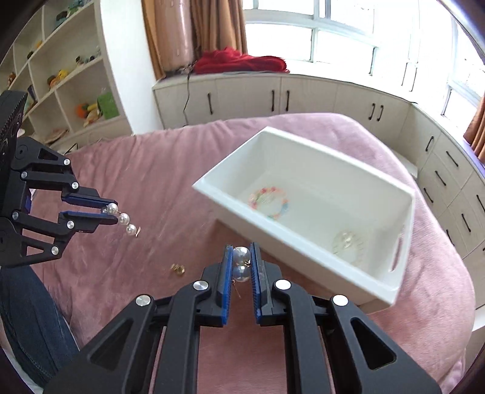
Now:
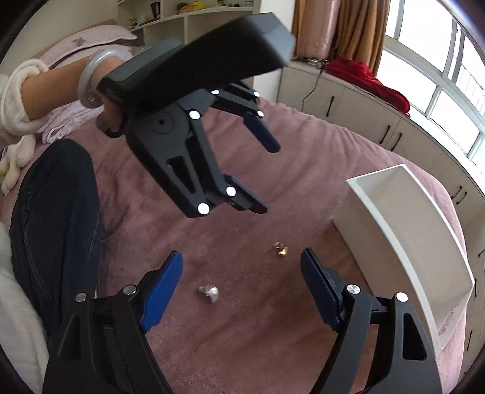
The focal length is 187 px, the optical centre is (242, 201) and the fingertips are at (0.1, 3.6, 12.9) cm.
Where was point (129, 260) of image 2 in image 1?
[90, 329]
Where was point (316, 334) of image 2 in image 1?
[240, 328]
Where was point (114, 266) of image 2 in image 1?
[84, 338]
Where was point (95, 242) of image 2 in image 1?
[64, 327]
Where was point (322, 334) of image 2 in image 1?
[246, 326]
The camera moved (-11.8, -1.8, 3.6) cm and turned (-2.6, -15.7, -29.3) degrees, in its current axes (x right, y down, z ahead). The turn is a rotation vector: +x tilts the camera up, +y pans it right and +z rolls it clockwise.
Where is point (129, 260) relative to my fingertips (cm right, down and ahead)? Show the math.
Same point in image 1: (90, 329)
Lens distortion: too large to triangulate
Estimated depth ~ 23.4 cm
Right of the camera ~ -17.0 cm
Down from the camera ~ 8.9 cm
Offset = (right, down, depth) - fingertips = (-17.0, 8.9, 23.4) - (0.1, 3.6, 12.9) = (-17.1, 5.3, 10.5) cm
If I closed now, would that point be between the fingertips? no
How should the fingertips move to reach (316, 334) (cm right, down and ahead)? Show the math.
Same point in image 1: (240, 328)
Lens distortion: too large to triangulate
Estimated depth ~ 17.8 cm
Right of the camera ~ 9.4 cm
Down from the camera ~ 17.0 cm
Offset = (right, down, depth) - fingertips = (9.4, 17.0, 17.8) - (0.1, 3.6, 12.9) = (9.3, 13.4, 4.9) cm
If I closed now, would that point be between the fingertips? no
